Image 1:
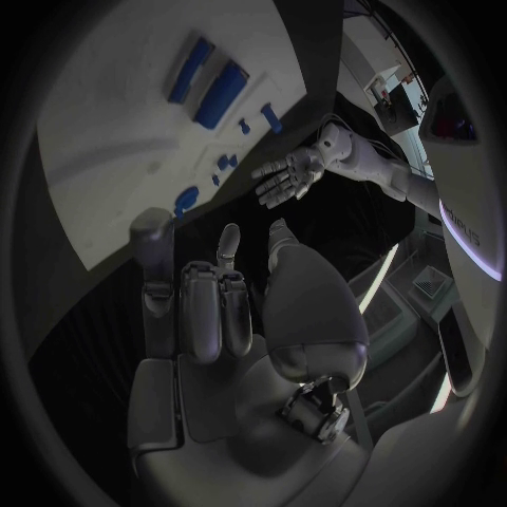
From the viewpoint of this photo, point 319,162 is 30 cm away.
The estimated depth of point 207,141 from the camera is 21 cm.
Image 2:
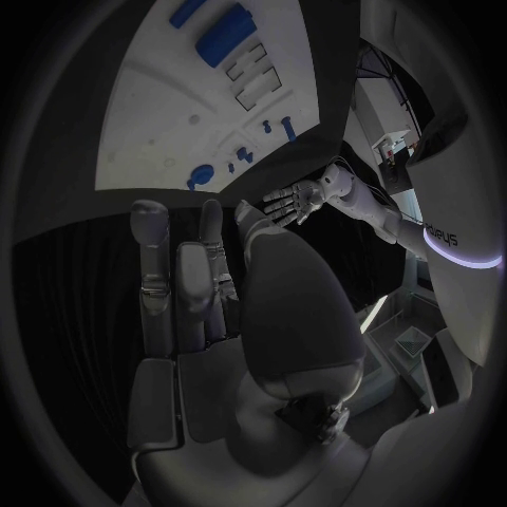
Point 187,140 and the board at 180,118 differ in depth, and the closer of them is the board at 180,118.
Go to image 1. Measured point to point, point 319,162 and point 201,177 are 29 cm apart.
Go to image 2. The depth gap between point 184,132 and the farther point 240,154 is 12 cm.
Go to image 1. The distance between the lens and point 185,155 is 19 cm.
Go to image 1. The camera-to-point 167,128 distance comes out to 13 cm.
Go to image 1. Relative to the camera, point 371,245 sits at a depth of 103 cm.
